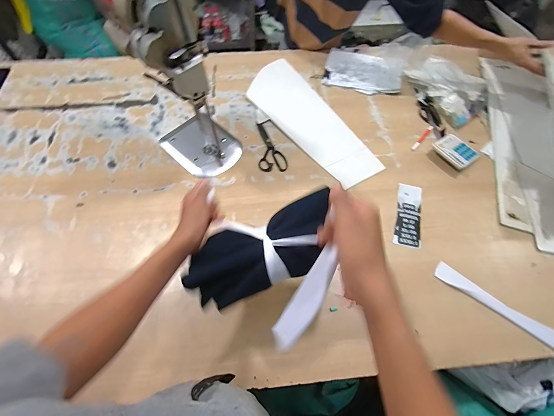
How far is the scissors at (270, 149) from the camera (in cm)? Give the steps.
Edges: (267, 120), (269, 172)
Actual span across the line of sight ≈ 17.3 cm
Apparent span = √((269 - 267)² + (172 - 120)²) = 52 px
Focal length ≈ 280 px
Distance from the camera = focal length · actual span / apparent span = 280 · 17.3 / 52 = 93.2 cm
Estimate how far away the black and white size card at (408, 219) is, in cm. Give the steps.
Edges: (412, 186), (406, 246)
Actual span across the line of sight ≈ 17.9 cm
Apparent span = √((412 - 406)² + (246 - 186)²) = 60 px
Distance from the camera = focal length · actual span / apparent span = 280 · 17.9 / 60 = 83.5 cm
